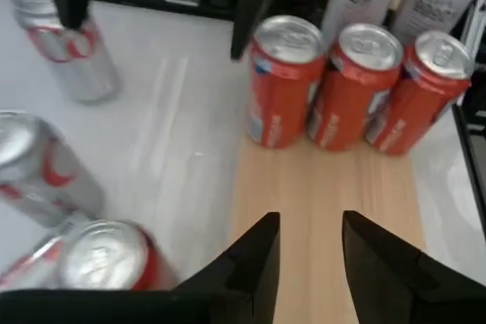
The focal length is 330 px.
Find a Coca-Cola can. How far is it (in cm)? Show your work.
Location: (14, 155)
Edges: (8, 202), (54, 130)
Apparent size = √((54 - 8)² + (202 - 130)²) = 85 px
Real size ≈ 6.4 cm
Depth = focal length × real size / apparent size = 330 × 6.4 / 85 = 24.8 cm
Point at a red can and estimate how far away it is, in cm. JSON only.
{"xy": [438, 64], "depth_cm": 27.2}
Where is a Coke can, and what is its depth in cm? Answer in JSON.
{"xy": [366, 57], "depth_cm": 26.5}
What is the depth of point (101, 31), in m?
0.47
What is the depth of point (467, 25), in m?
0.47
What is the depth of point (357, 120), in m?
0.31
